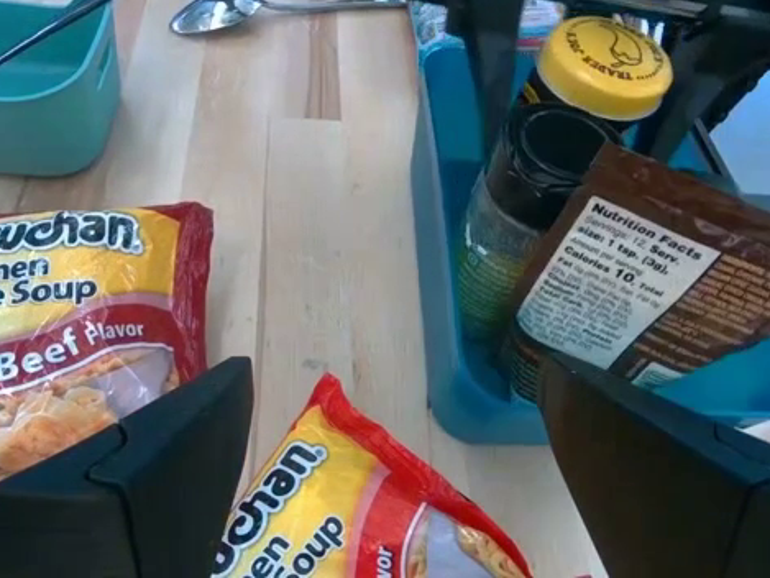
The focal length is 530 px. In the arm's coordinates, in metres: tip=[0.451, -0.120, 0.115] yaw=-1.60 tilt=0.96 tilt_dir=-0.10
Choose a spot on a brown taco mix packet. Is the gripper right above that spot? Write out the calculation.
Brown taco mix packet: pixel (665, 284)
Going straight down, the gripper lands at: (362, 489)
Offset right in the image ≈ 0.091 m
Offset up in the image ≈ 0.050 m
Image right, in the arm's axes = (cos(yaw), sin(yaw)) = (cos(-1.60), sin(-1.60)) = (-0.029, -1.000)
Image up, in the arm's axes = (-sin(yaw), cos(yaw)) = (1.000, -0.029)
Move = offset right × image right + offset up × image up = 0.091 × (-0.029, -1.000) + 0.050 × (1.000, -0.029) = (0.047, -0.092) m
New position = tip + move = (0.451, -0.120) + (0.047, -0.092) = (0.498, -0.212) m
Length of the move = √(0.047² + (-0.092)²) = 0.103 m
Lined up (within 0.02 m)? 0.103 ≥ 0.02, so no
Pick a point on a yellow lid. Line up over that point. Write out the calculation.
Yellow lid: pixel (609, 59)
Going straight down, the gripper lands at: (362, 489)
Offset right in the image ≈ 0.085 m
Offset up in the image ≈ 0.134 m
Image right, in the arm's axes = (cos(yaw), sin(yaw)) = (cos(-1.60), sin(-1.60)) = (-0.029, -1.000)
Image up, in the arm's axes = (-sin(yaw), cos(yaw)) = (1.000, -0.029)
Move = offset right × image right + offset up × image up = 0.085 × (-0.029, -1.000) + 0.134 × (1.000, -0.029) = (0.132, -0.089) m
New position = tip + move = (0.451, -0.120) + (0.132, -0.089) = (0.583, -0.209) m
Length of the move = √(0.132² + (-0.089)²) = 0.159 m
Already lined up (within 0.02 m)? 0.159 ≥ 0.02, so no
